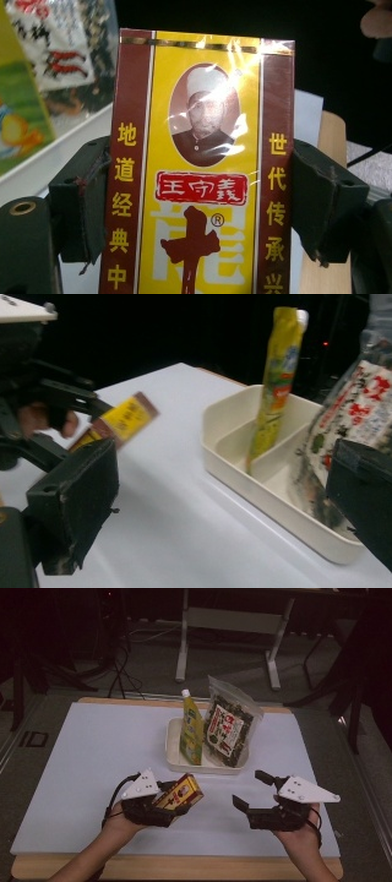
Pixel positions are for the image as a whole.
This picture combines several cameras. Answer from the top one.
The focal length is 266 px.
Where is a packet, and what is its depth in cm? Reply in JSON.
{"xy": [195, 178], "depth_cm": 7.4}
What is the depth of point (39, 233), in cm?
5.1
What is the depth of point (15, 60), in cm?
17.9
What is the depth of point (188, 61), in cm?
7.9
